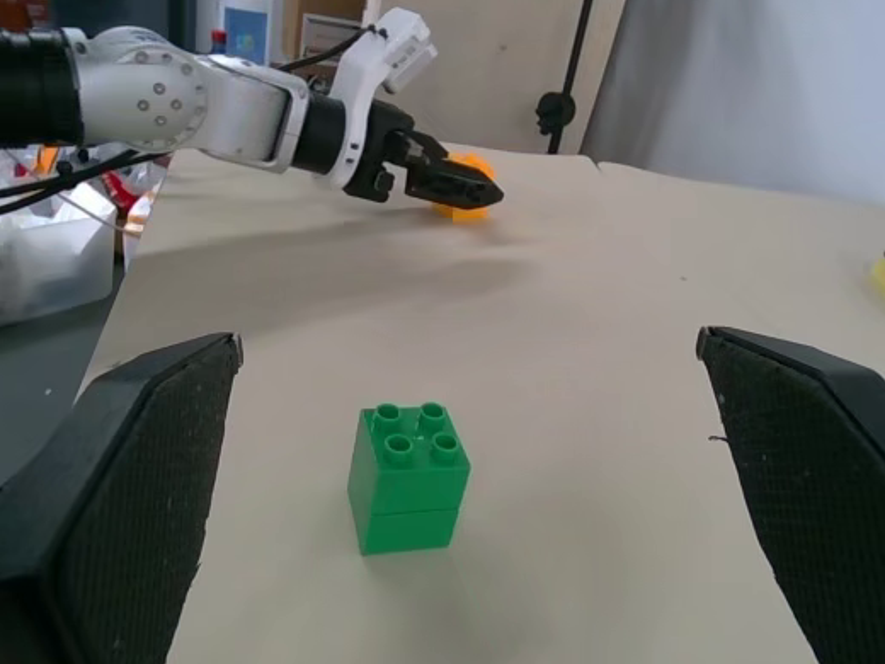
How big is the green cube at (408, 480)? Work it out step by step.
Physical size ≈ 5.0 cm
Edge pixels: (406, 408), (411, 551)
Apparent size = √((411 - 406)² + (551 - 408)²) = 143 px
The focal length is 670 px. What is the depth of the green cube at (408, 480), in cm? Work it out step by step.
Depth = focal length × physical size / apparent size = 670 × 5.0 / 143 = 23.4 cm
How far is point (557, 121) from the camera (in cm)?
121.6
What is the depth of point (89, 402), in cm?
7.3
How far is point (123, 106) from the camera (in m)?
0.339
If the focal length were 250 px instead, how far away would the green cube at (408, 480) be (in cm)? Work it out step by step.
Depth = focal length × physical size / apparent size = 250 × 5.0 / 143 = 8.7 cm
